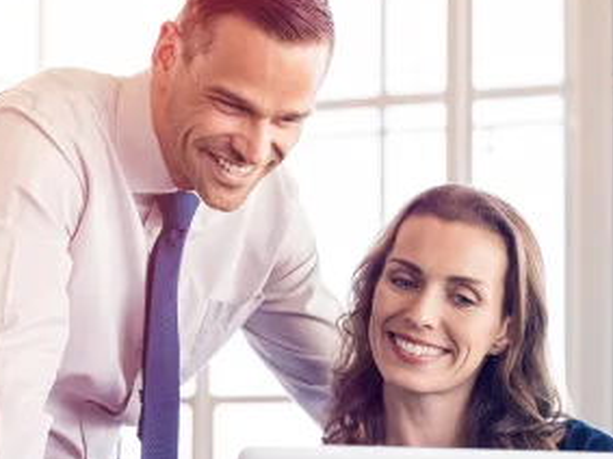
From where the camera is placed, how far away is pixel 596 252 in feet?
12.2

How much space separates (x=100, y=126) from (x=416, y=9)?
204 cm

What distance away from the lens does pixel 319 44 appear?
6.59 feet

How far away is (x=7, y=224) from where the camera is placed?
184 centimetres

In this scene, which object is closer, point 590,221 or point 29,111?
point 29,111

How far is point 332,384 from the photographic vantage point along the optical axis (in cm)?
248

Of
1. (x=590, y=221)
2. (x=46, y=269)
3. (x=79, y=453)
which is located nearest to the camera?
(x=46, y=269)

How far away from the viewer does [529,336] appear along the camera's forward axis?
237 centimetres

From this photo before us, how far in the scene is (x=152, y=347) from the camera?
2.10 metres

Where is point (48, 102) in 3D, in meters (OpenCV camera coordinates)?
(-0.32, -0.16, 2.07)

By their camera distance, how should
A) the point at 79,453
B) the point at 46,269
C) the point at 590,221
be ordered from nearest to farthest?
the point at 46,269
the point at 79,453
the point at 590,221

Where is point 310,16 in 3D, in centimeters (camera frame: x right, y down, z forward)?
(0, -25, 199)

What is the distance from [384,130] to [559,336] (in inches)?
27.5

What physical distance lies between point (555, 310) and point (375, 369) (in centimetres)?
142

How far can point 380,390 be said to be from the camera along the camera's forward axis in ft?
7.87

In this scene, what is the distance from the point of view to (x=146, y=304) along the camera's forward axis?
2144 mm

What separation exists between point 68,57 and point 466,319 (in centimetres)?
241

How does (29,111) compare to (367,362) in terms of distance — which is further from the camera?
(367,362)

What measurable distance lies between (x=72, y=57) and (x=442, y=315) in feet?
7.80

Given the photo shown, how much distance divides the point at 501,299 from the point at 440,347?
12 cm

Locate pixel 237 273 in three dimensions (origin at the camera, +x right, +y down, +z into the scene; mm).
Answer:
(-102, 65, 2448)

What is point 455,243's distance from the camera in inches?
91.9
